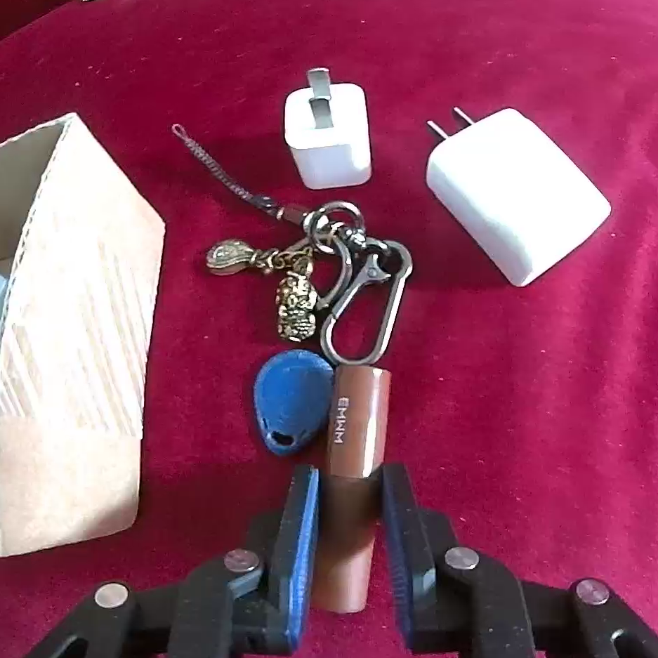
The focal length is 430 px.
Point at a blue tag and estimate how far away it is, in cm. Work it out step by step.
Pixel: (293, 383)
Opposite edges: (281, 455), (299, 349)
Span in the image = √((299 − 281)² + (455 − 349)²) = 108 px
Actual span ≈ 3.4 cm
Distance = focal length × actual span / span in the image = 430 × 3.4 / 108 = 13.5 cm
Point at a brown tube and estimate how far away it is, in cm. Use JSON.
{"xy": [348, 498], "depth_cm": 11.3}
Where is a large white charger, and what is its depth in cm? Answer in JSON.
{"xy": [500, 175], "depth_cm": 11.9}
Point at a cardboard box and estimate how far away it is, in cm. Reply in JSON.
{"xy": [43, 209], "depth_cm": 8.0}
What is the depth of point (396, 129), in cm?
15.2
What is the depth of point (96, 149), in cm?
9.8
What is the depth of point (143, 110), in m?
0.165
